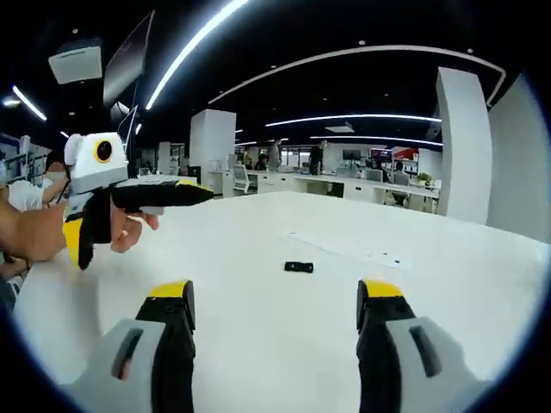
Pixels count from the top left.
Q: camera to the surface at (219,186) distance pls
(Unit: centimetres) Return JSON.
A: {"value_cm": 442.8}
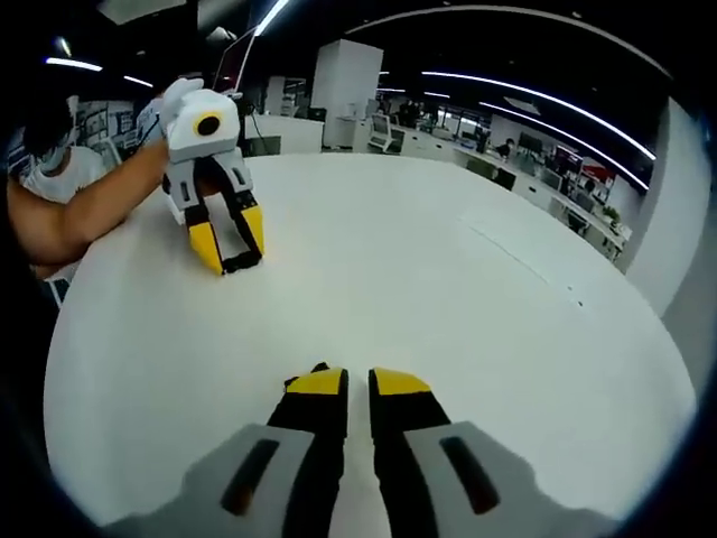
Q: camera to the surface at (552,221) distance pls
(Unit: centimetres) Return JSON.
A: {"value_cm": 55.6}
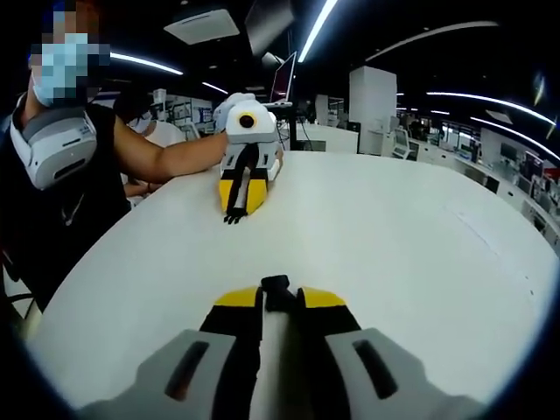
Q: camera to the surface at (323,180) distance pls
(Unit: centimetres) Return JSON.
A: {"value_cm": 36.1}
